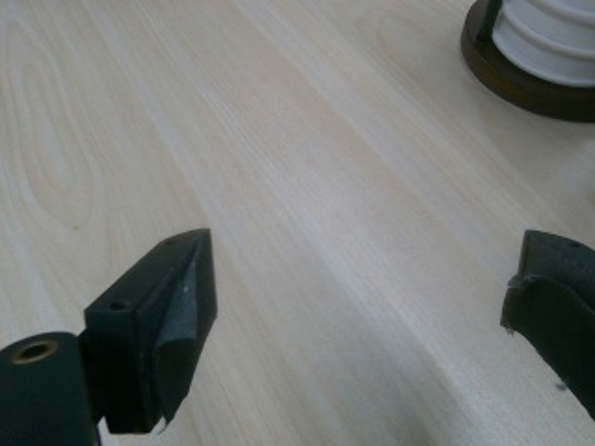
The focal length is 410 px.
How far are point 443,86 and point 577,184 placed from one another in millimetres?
82

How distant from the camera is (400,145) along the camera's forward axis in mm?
188

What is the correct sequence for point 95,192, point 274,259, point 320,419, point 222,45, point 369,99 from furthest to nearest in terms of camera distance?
1. point 222,45
2. point 369,99
3. point 95,192
4. point 274,259
5. point 320,419

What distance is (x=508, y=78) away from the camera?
0.628 feet

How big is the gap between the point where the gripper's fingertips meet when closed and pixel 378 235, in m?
0.055

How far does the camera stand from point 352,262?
0.518 feet

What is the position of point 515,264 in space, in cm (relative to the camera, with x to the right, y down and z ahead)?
(8.5, 1.6, 15.2)

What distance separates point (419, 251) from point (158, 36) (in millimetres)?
199

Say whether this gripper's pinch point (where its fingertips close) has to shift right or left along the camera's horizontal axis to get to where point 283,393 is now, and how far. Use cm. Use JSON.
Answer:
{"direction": "left", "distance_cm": 2.1}

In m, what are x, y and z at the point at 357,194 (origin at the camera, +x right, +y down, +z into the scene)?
(0.027, -0.013, 0.175)

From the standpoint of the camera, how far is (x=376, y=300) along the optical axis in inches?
5.87

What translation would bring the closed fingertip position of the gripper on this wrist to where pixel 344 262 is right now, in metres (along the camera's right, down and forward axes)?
(0.002, 0.009, 0.047)

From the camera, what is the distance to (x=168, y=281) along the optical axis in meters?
0.076

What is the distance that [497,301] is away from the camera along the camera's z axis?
5.68 inches

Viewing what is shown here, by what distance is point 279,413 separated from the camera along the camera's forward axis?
0.432 ft

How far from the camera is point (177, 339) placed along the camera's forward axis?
0.077 metres

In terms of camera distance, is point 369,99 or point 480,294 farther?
point 369,99

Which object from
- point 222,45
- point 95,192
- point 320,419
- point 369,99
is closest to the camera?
point 320,419

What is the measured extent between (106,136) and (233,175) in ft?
0.229

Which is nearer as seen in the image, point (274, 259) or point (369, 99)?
point (274, 259)

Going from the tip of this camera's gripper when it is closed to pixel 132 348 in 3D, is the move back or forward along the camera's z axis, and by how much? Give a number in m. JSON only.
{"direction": "back", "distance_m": 0.046}

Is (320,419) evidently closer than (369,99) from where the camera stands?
Yes

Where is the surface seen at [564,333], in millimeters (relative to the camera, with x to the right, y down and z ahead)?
(52, 22, 75)

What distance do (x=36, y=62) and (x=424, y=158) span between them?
0.222 metres

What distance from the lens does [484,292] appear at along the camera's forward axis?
14.7cm

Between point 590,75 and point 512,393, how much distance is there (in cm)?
14.8
